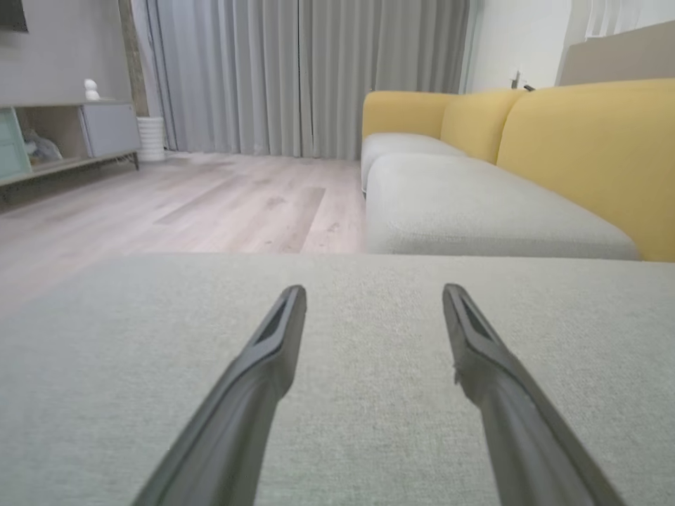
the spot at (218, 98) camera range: 141.2 in
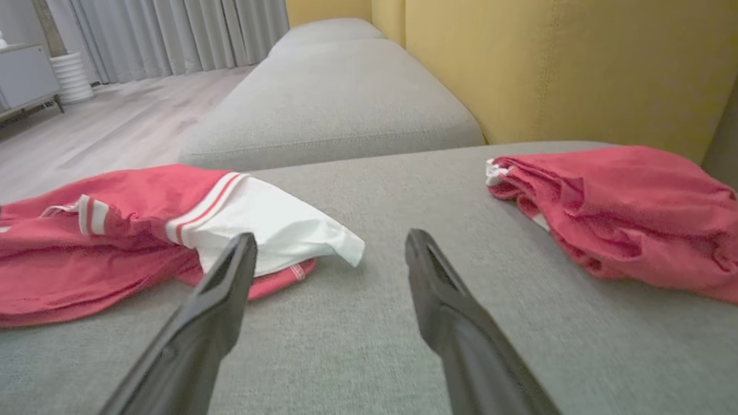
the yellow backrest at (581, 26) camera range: 19.7 in
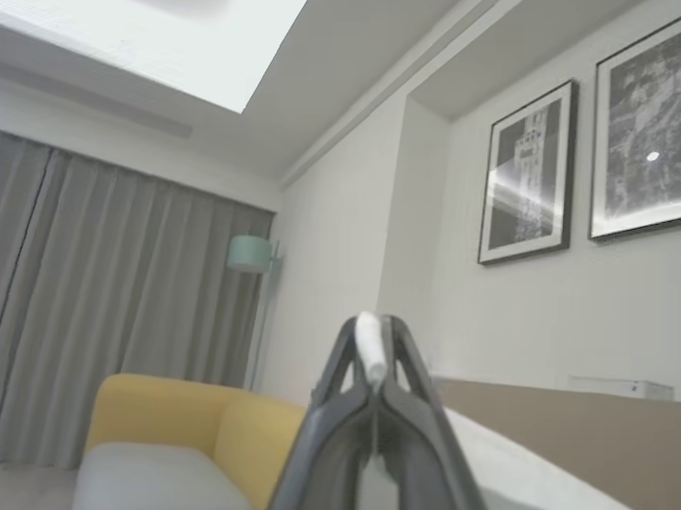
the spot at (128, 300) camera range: 132.6 in
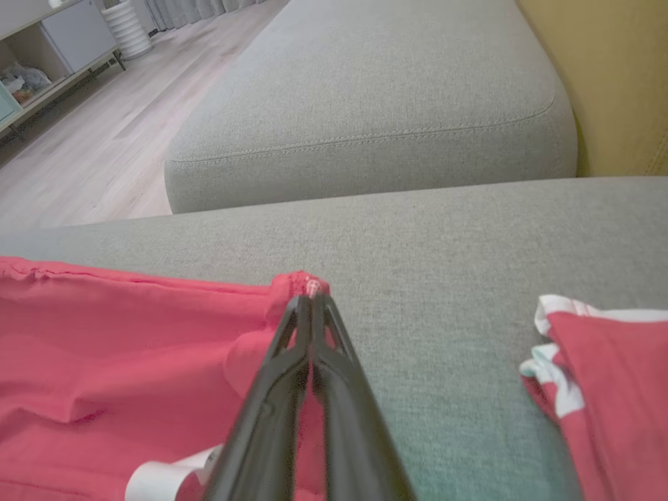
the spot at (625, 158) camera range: 13.9 in
